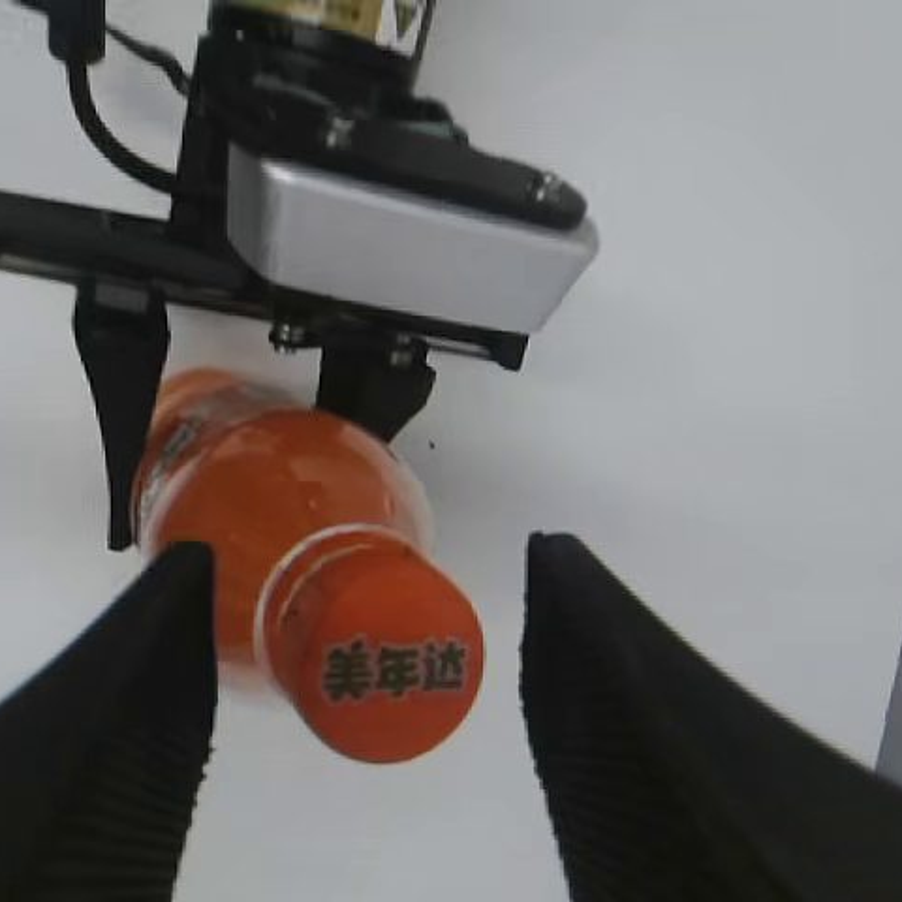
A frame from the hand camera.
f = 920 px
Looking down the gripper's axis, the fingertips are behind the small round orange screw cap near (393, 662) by 0.009 m.
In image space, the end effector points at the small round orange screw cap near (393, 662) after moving down.
